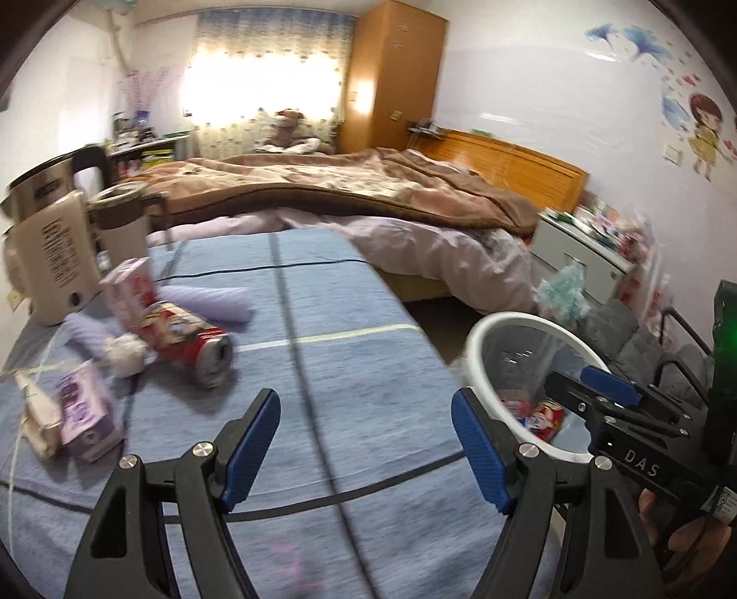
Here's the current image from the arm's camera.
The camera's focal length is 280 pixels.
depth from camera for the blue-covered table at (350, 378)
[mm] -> 241 mm
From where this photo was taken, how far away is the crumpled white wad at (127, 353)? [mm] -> 180 mm
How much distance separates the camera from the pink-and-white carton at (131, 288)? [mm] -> 210 mm
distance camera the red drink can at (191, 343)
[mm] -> 187 mm
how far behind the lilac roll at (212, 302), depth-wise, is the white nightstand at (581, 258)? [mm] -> 474 mm
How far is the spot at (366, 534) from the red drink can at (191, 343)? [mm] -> 182 mm
